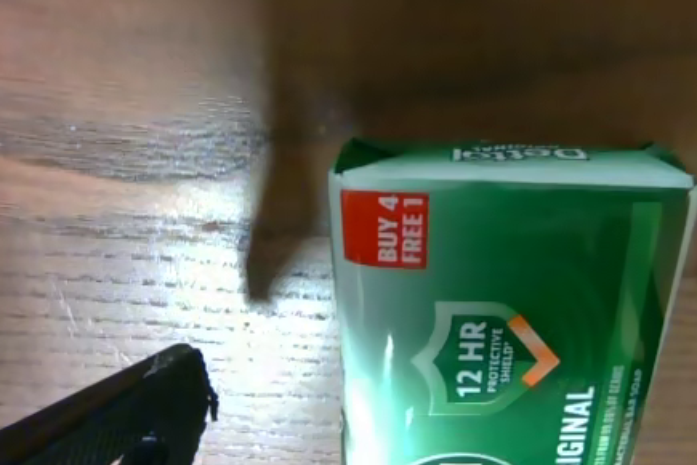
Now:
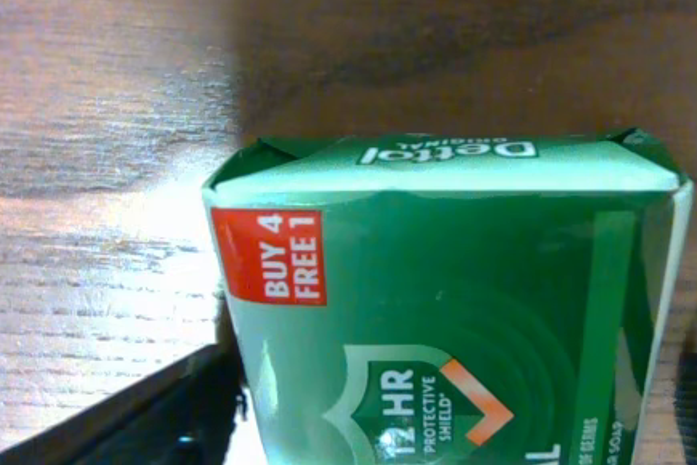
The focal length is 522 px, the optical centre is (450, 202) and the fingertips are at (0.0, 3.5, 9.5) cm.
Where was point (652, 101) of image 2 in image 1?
[661, 124]
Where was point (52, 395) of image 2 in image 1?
[129, 358]
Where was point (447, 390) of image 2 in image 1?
[511, 340]
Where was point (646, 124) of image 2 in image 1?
[659, 139]
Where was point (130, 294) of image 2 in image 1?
[215, 268]
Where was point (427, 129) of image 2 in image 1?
[483, 137]
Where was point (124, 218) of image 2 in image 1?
[219, 203]
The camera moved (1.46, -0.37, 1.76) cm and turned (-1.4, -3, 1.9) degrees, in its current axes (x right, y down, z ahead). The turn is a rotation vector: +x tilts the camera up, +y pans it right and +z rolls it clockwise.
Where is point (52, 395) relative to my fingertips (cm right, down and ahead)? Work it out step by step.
In image 1: (129, 358)
Lens distortion: small
Corrected for the turn = (129, 358) rotated by (1.4, 3, -1.9) degrees = (172, 350)
Shift in x = 172 − 52 = 120 px
Pixels from centre = 172 − 450 = -278 px
Depth = (focal length × move right − pixels from centre × move ahead) ÷ shift = (522 × 1.46 − (-278) × 1.76) ÷ 120 = (762.12 − (-489.28)) ÷ 120 = 1251.4 ÷ 120 = 10.4 cm
Right of the camera = (x − centre x) × depth ÷ focal length = (52 − 450) × 10.4 ÷ 522 = -7.9 cm
Down from the camera = (y − centre y) × depth ÷ focal length = (395 − 202) × 10.4 ÷ 522 = 3.8 cm
Offset = (right, down, depth) − fingertips = (-7.9, 3.8, 10.4) − (0.0, 3.5, 9.5) = (-7.9, 0.3, 0.9) cm
Would closing now pinch that exact spot? no
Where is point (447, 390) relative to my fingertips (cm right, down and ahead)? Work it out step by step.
In image 1: (511, 340)
Lens distortion: small
Corrected for the turn = (511, 340) rotated by (1.4, 3, -1.9) degrees = (543, 325)
Shift in x = 543 − 447 = 96 px
Pixels from centre = 543 − 450 = 93 px
Depth = (focal length × move right − pixels from centre × move ahead) ÷ shift = (522 × 1.46 − 93 × 1.76) ÷ 96 = (762.12 − 163.68) ÷ 96 = 598.44 ÷ 96 = 6.2 cm
Right of the camera = (x − centre x) × depth ÷ focal length = (447 − 450) × 6.2 ÷ 522 = 0.0 cm
Down from the camera = (y − centre y) × depth ÷ focal length = (390 − 202) × 6.2 ÷ 522 = 2.2 cm
Offset = (right, down, depth) − fingertips = (0.0, 2.2, 6.2) − (0.0, 3.5, 9.5) = (0.0, -1.3, -3.3) cm
Would closing now pinch that exact spot? no
